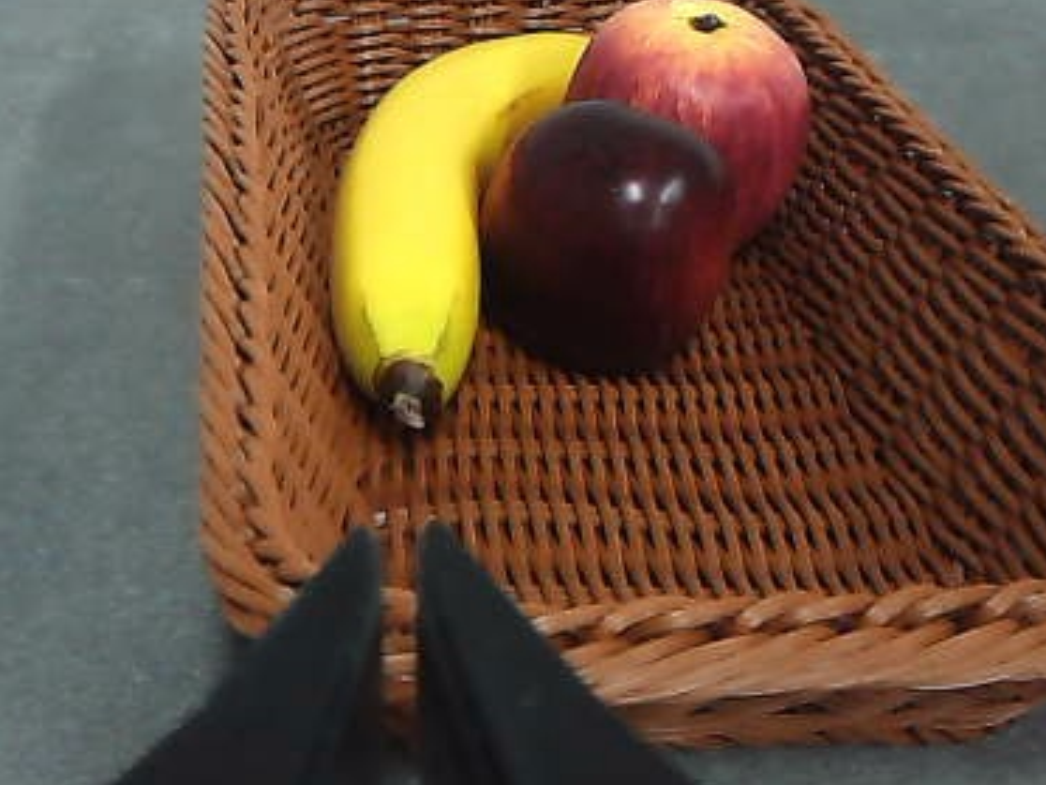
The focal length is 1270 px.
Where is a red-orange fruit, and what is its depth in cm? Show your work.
Position in the image: (712, 91)
Endpoints: (617, 15), (793, 173)
Size in the image = sqrt((793 - 617)^2 + (173 - 15)^2) = 237 px
Physical size ≈ 6.5 cm
Depth = focal length * physical size / size in the image = 1270 * 6.5 / 237 = 34.8 cm
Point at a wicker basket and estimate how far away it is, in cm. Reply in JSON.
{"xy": [324, 510], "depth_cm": 25.2}
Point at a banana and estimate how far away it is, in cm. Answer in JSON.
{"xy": [425, 218], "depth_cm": 30.9}
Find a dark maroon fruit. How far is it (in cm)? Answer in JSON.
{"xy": [605, 237], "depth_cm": 29.7}
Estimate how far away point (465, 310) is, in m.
0.293
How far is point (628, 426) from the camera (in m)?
0.311
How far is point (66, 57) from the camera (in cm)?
48.7
